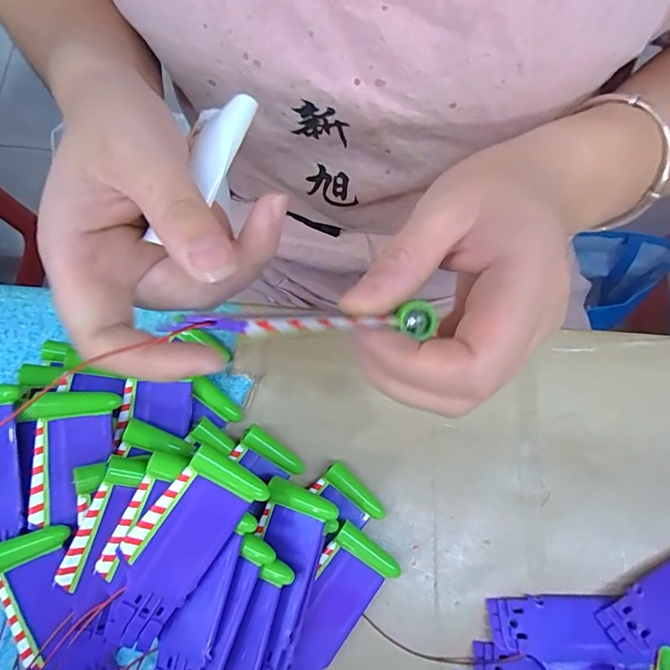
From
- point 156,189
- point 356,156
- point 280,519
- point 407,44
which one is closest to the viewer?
point 156,189

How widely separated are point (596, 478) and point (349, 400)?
0.475ft

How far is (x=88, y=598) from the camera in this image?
205 mm

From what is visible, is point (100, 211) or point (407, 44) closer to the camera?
point (100, 211)

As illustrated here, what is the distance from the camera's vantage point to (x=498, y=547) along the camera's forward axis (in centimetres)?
25.2

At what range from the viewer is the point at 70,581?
20.1cm

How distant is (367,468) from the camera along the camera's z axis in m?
0.262

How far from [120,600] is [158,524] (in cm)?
4.0

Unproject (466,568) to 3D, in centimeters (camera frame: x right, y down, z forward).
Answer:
(7.0, 12.5, 24.7)

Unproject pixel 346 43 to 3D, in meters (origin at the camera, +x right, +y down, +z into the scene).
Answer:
(0.004, -0.121, 0.201)

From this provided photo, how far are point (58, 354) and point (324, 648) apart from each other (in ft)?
0.700

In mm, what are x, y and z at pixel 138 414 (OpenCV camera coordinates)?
(-102, 42, 238)

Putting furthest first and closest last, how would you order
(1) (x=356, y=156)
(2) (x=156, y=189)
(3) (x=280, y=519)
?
(1) (x=356, y=156)
(3) (x=280, y=519)
(2) (x=156, y=189)

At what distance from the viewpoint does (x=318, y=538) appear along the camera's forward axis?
22.1 centimetres

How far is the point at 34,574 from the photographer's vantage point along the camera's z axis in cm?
20.6

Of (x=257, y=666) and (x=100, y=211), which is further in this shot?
(x=257, y=666)

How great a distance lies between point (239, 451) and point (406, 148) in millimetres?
177

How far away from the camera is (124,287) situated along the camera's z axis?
163mm

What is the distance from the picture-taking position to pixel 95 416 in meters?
0.223

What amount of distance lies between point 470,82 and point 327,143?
80 mm

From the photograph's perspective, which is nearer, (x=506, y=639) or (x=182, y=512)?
(x=182, y=512)

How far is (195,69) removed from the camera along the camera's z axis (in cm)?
22.8

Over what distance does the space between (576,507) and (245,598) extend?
18.4cm
